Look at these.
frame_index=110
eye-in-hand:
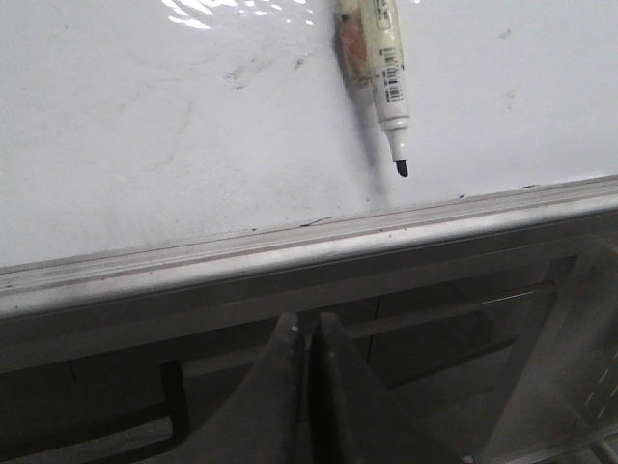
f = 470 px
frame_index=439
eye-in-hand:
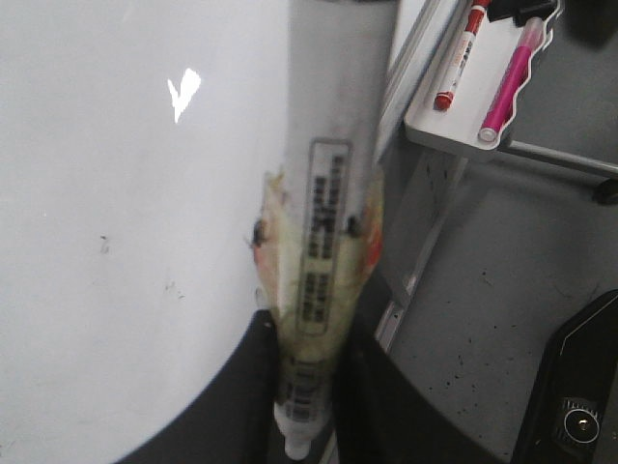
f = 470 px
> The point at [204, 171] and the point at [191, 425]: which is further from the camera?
The point at [204, 171].
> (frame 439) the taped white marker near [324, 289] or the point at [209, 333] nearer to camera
The nearer one is the taped white marker near [324, 289].
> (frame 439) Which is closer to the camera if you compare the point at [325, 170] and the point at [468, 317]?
The nearer one is the point at [325, 170].
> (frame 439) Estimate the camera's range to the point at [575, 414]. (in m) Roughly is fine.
The depth is 0.79m.
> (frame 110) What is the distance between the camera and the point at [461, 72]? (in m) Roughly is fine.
0.24m, roughly.
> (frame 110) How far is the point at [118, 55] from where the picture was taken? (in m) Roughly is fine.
Somewhere near 0.20m.
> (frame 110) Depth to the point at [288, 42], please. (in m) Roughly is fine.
That's 0.22m.
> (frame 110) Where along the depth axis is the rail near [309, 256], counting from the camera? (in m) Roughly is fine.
Roughly 0.20m.
